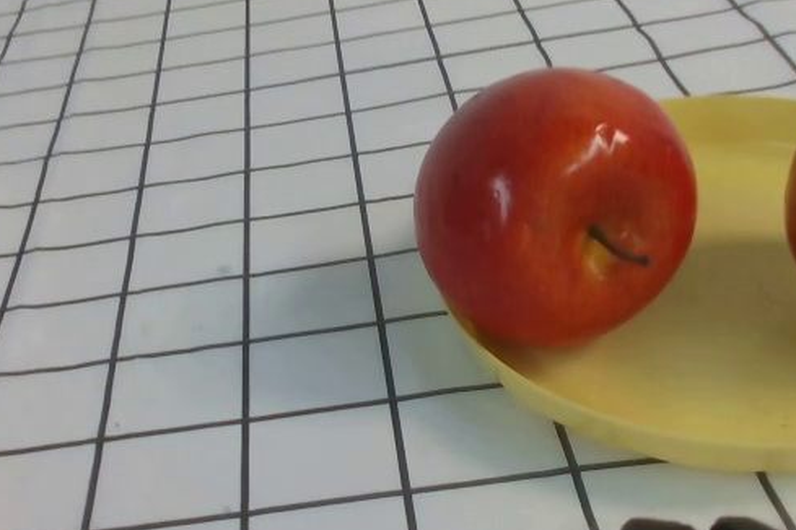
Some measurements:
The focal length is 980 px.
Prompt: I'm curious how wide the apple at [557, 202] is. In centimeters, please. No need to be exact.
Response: That'd be about 8 cm.

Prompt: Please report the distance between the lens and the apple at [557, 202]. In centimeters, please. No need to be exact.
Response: About 27 cm from the camera.

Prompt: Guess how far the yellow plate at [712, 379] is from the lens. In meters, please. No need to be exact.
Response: Its depth is about 0.30 m.

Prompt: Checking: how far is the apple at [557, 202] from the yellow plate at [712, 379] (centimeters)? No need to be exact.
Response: Estimated: 8 cm.

